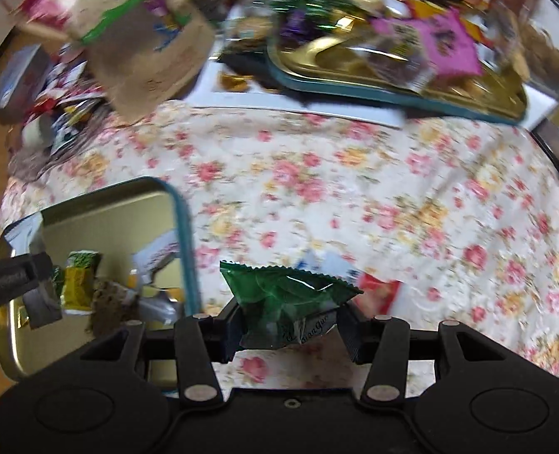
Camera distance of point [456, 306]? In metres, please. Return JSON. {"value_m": 0.245}
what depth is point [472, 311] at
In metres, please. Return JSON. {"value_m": 0.242}
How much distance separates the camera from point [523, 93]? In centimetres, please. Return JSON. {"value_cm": 25.3}
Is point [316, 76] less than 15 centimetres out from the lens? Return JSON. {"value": false}
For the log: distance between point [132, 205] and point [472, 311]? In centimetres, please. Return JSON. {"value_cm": 36.0}
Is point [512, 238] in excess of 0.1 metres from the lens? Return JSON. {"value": true}
